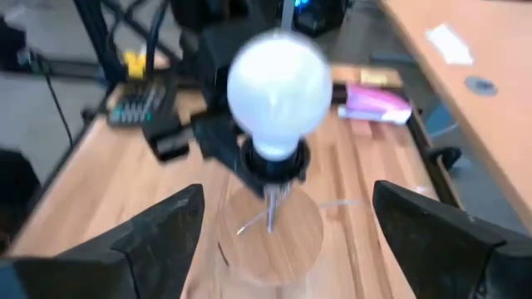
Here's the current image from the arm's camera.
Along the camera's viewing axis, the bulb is 13.7 centimetres out.
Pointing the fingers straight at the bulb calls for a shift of 0.4 centimetres to the left and 4.1 centimetres up.
